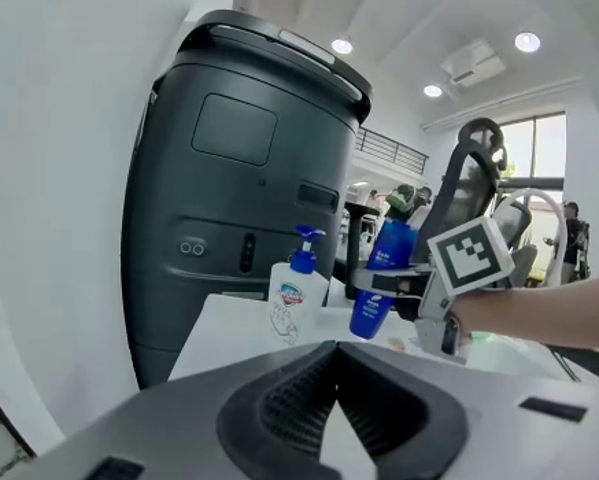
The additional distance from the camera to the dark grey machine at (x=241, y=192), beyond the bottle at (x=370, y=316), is six inches.
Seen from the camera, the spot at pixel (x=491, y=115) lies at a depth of one hundred forty inches.
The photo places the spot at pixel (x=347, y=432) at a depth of six inches.
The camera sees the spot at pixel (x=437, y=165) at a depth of two hundred twelve inches.
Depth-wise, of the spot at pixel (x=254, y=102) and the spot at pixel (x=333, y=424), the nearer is the spot at pixel (x=333, y=424).
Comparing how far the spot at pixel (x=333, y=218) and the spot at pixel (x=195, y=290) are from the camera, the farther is the spot at pixel (x=333, y=218).
